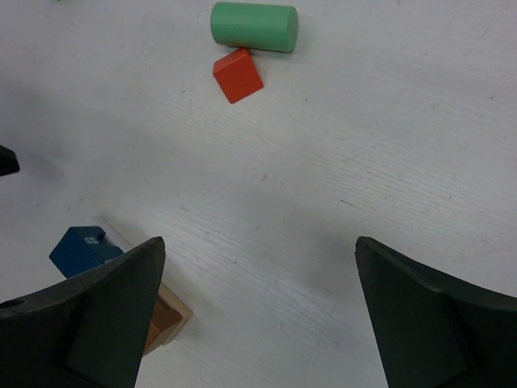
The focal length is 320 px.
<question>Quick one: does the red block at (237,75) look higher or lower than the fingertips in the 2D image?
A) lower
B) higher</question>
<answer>B</answer>
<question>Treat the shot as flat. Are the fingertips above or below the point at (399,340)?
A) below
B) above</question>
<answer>B</answer>
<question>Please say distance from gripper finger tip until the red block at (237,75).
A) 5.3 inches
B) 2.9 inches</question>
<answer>A</answer>
